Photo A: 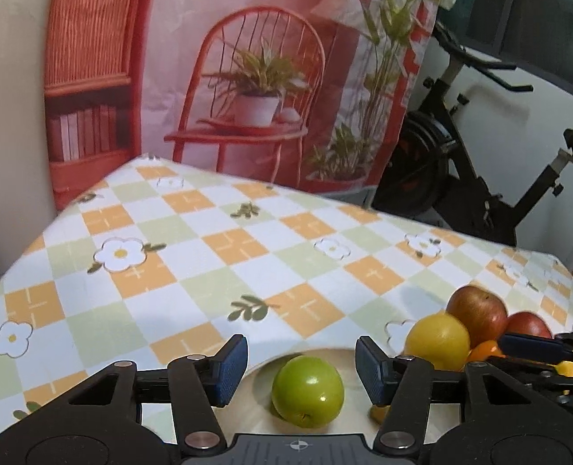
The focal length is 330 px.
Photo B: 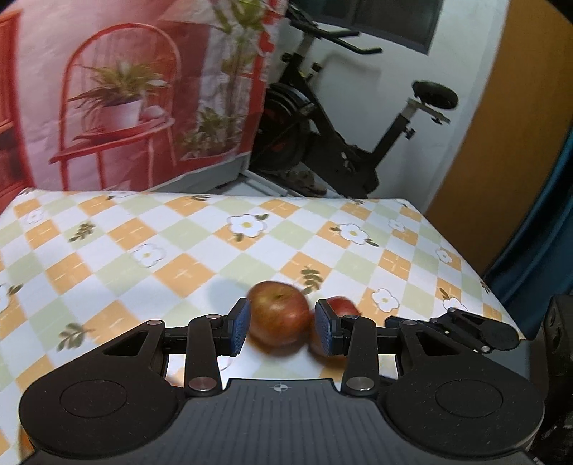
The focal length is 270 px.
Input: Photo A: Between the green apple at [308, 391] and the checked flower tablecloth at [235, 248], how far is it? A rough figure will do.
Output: 21cm.
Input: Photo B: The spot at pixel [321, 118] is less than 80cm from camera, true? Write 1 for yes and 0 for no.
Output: 0
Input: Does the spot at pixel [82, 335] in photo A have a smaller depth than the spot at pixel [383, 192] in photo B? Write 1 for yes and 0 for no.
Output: 1
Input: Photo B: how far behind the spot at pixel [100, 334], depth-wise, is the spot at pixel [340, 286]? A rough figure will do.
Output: 13cm.
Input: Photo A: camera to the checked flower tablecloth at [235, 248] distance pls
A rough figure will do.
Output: 35cm.
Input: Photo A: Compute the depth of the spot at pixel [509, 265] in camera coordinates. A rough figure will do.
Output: 47cm.
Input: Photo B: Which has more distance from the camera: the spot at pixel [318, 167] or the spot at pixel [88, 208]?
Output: The spot at pixel [318, 167].
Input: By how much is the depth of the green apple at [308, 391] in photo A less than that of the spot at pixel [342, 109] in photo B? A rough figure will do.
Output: 116cm.
